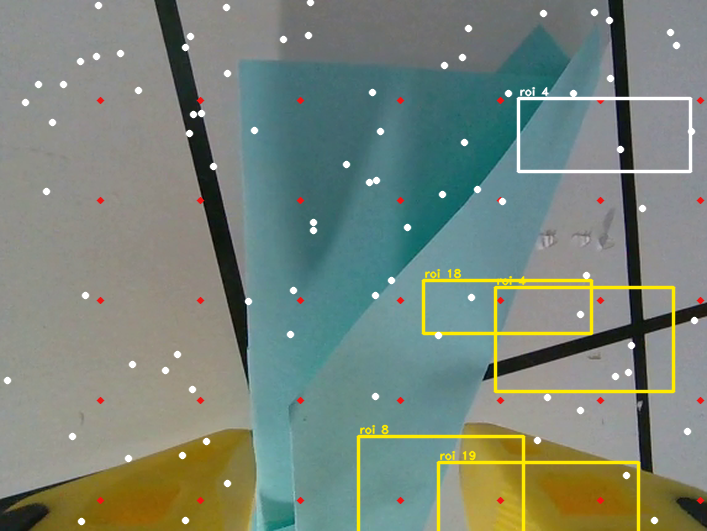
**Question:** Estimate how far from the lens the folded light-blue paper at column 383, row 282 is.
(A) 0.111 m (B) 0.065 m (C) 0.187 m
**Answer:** (A) 0.111 m

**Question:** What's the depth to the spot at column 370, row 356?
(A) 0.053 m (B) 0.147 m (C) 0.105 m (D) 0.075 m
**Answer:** (C) 0.105 m

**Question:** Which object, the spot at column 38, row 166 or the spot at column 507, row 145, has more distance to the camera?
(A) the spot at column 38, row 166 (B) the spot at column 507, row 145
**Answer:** (B) the spot at column 507, row 145

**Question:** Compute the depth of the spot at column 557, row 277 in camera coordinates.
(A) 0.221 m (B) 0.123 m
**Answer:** (B) 0.123 m

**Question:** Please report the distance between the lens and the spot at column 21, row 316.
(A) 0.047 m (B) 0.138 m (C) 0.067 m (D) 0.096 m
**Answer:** (D) 0.096 m

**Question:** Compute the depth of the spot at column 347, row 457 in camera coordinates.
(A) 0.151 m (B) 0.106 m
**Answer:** (B) 0.106 m

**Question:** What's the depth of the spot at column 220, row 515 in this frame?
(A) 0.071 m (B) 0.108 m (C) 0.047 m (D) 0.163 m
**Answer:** (A) 0.071 m

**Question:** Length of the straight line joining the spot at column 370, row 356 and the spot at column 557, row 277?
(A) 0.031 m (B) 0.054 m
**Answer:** (B) 0.054 m

